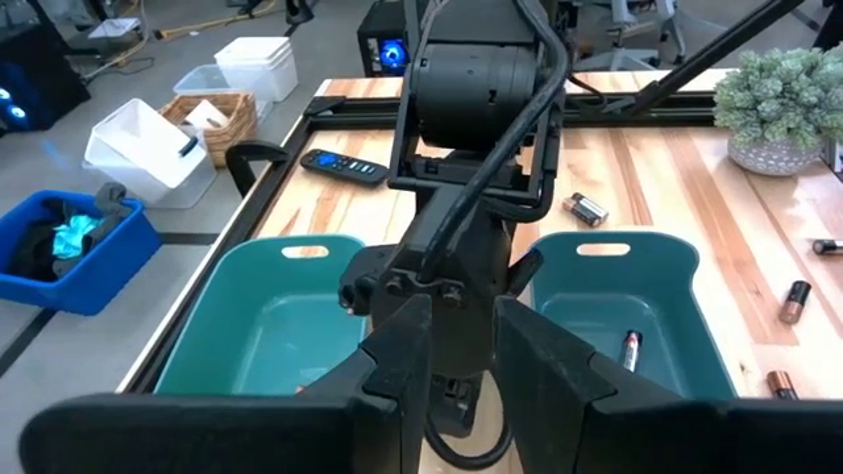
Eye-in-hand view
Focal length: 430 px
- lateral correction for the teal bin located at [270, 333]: 17 cm left
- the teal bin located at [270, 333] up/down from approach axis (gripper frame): 18 cm down
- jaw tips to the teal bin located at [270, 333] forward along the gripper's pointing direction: 28 cm
